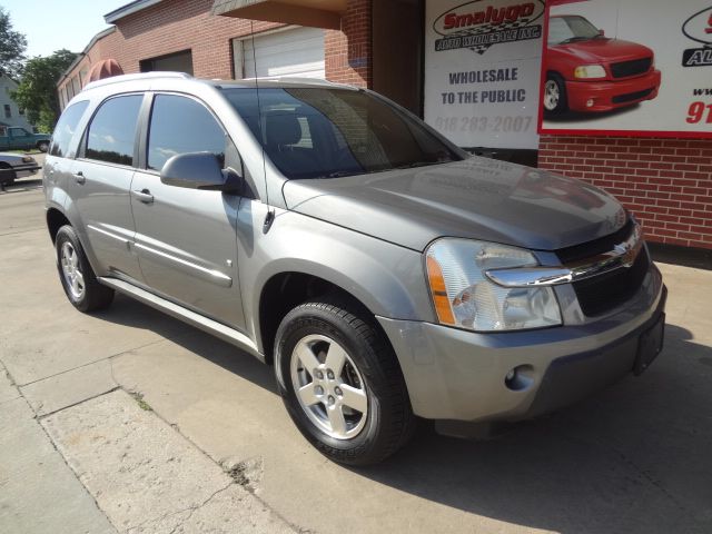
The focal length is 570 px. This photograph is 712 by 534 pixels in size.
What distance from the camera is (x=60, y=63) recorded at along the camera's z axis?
57375 mm

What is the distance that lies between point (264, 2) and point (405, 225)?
21.0 feet

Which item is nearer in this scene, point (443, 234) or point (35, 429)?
point (443, 234)

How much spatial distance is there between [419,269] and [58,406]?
2.45 metres

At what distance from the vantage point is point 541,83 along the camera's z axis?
20.1ft

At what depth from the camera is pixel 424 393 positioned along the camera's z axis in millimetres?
2264

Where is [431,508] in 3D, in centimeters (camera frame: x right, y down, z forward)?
(32, 102, 241)

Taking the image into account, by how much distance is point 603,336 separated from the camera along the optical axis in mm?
2244

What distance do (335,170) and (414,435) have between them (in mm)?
1391

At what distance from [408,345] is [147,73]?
9.41ft

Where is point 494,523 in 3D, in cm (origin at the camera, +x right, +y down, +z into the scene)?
(56, 103, 231)

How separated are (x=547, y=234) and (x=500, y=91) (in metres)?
5.80

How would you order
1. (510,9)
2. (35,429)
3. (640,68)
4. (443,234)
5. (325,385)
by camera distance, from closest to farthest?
1. (443,234)
2. (325,385)
3. (35,429)
4. (640,68)
5. (510,9)

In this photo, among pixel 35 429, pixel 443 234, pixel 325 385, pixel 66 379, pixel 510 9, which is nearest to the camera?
pixel 443 234

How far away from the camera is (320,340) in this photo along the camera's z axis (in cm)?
266

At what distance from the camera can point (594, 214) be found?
2.61 metres

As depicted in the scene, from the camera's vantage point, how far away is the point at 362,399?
8.22 ft

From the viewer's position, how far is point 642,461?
265 centimetres

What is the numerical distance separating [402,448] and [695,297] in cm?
313

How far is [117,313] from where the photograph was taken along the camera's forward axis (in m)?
4.95

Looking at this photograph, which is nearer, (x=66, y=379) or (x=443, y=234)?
(x=443, y=234)

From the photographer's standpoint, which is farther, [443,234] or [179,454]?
[179,454]

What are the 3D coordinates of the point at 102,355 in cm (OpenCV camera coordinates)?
(-180, 63, 409)
